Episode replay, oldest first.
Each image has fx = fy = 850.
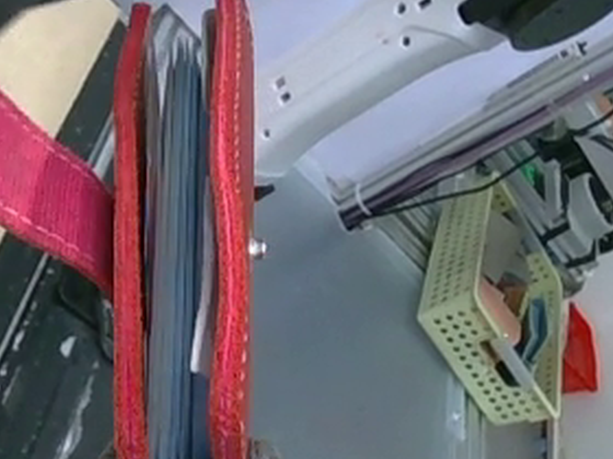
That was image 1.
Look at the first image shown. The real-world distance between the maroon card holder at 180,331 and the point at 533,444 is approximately 3357 millimetres.
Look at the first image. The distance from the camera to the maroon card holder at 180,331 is 107 millimetres.
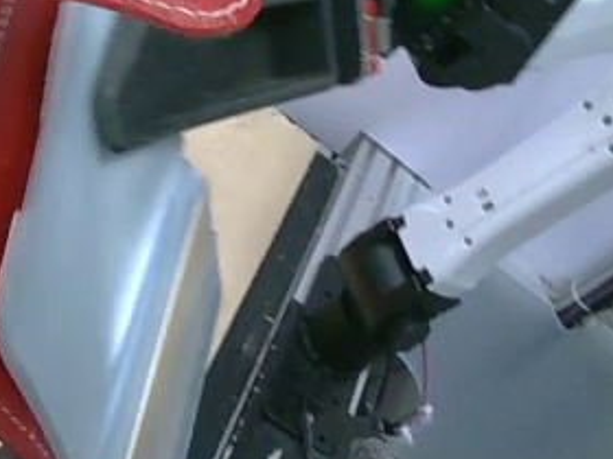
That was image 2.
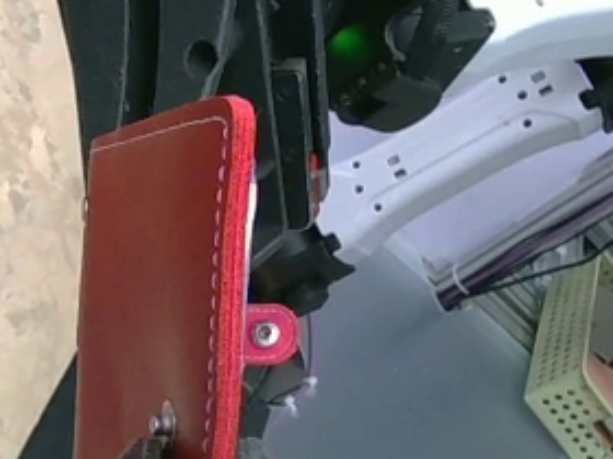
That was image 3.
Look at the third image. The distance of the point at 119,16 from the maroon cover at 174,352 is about 111 millimetres.
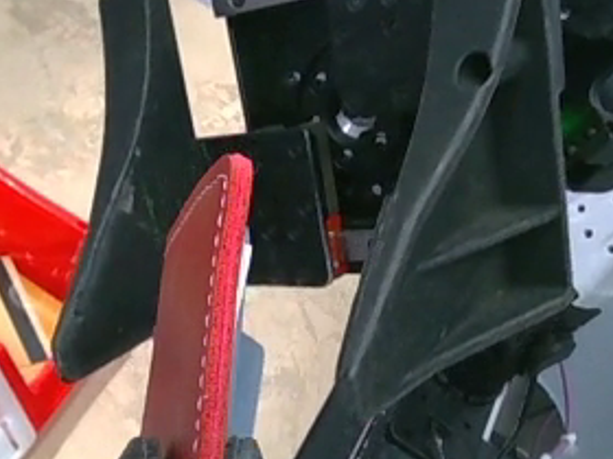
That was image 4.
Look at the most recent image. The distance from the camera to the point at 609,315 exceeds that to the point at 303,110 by 567 millimetres.
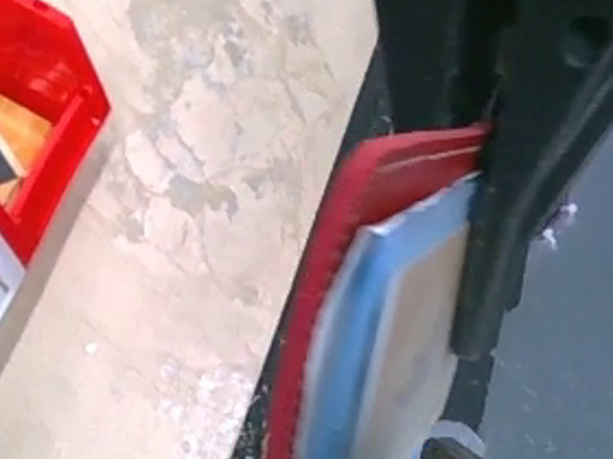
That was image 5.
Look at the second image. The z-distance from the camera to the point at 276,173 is 846 millimetres.
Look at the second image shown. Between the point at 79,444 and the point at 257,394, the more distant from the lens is the point at 257,394.
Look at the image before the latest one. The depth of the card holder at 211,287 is 123 millimetres.
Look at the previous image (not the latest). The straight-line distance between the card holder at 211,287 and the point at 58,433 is 448 millimetres.
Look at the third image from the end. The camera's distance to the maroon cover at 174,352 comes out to 143 millimetres.
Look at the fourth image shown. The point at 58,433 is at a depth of 528 millimetres.
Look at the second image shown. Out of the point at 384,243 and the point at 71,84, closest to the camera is the point at 71,84.
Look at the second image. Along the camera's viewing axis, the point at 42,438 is 127 millimetres out.
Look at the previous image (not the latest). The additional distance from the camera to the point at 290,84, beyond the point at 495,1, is 74 millimetres.
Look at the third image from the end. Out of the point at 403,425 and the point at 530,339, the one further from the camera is the point at 530,339.
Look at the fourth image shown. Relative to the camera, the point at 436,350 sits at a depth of 197 millimetres.
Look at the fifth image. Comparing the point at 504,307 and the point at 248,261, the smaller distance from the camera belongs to the point at 504,307.
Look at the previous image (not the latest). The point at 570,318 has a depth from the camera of 598 millimetres.
